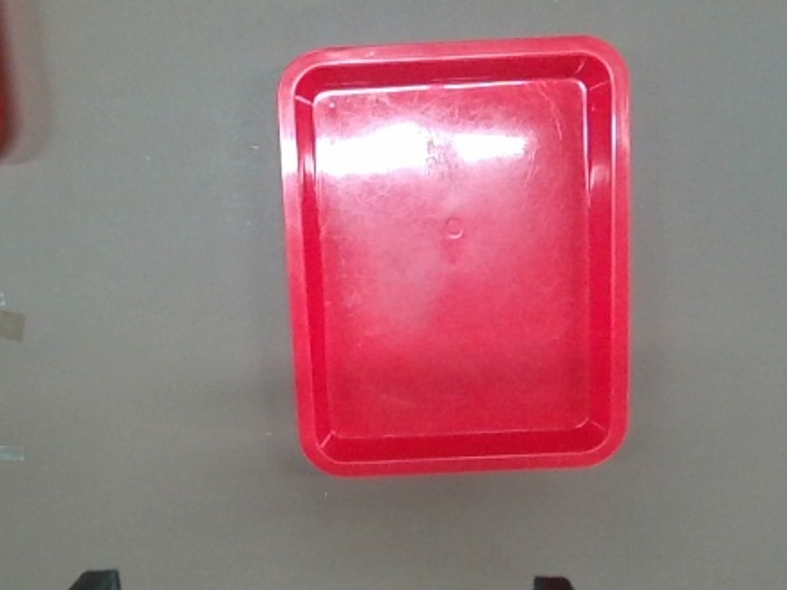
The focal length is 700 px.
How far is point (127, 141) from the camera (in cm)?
55.9
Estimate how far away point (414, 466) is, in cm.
56.3
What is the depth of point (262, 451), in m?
0.59
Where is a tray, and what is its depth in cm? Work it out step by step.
Position in the image: (457, 170)
Edge pixels: (450, 43), (470, 470)
Size in the image = sqrt((470 - 450)^2 + (470 - 43)^2) = 427 px
Real size ≈ 32.8 cm
Distance from the camera = focal length * real size / size in the image = 700 * 32.8 / 427 = 53.8 cm
